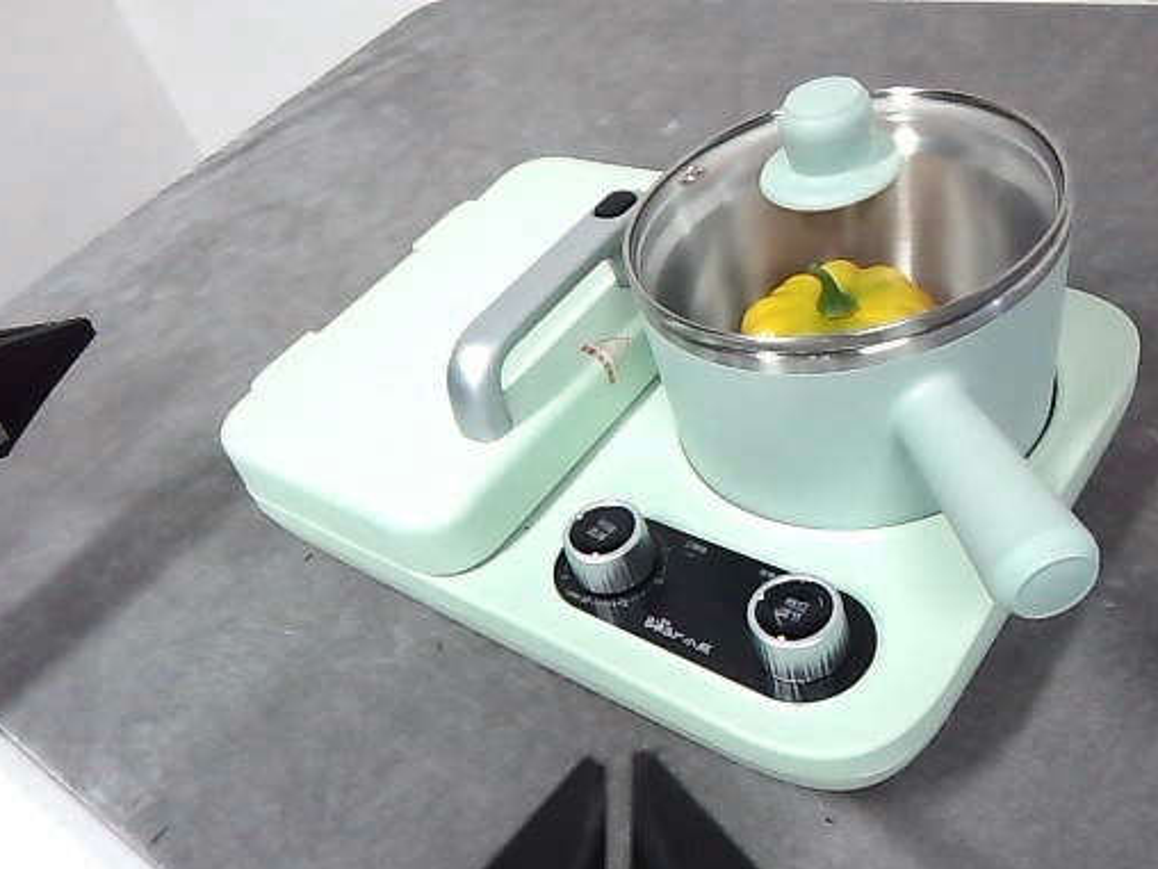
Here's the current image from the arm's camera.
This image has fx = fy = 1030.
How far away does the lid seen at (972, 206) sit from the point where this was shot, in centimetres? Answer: 38.9 centimetres
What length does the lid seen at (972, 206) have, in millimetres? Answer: 155 millimetres
